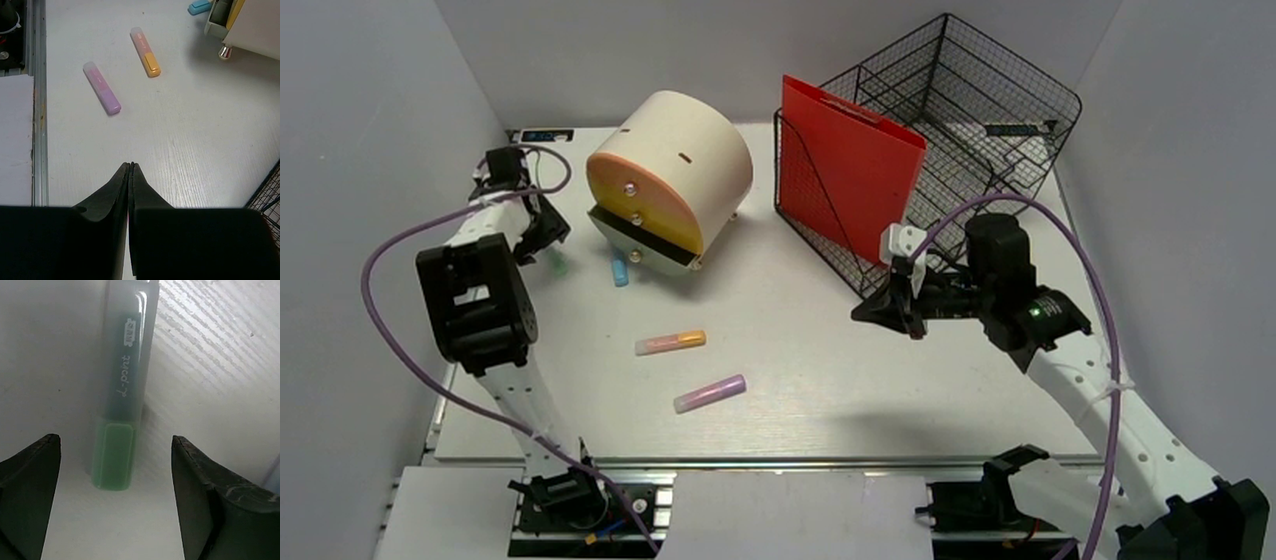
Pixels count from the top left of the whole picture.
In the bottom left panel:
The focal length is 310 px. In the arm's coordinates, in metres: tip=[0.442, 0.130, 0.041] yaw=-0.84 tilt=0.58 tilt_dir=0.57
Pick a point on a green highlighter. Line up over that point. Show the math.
Green highlighter: at (123, 388)
Going straight down, the gripper lands at: (112, 429)
Error right in the image ≈ 0.006 m
Error up in the image ≈ 0.022 m
Image right, in the arm's axes = (cos(yaw), sin(yaw)) = (cos(-0.84), sin(-0.84)) = (0.667, -0.745)
Image up, in the arm's axes = (-sin(yaw), cos(yaw)) = (0.745, 0.667)
Move = error right × image right + error up × image up = 0.006 × (0.667, -0.745) + 0.022 × (0.745, 0.667) = (0.020, 0.010) m
Goal = tip + move = (0.442, 0.130) + (0.020, 0.010) = (0.462, 0.140) m
Length of the move = √(0.020² + 0.010²) = 0.022 m
Lined up to begin with (within 0.02 m)? 0.022 ≥ 0.02, so no
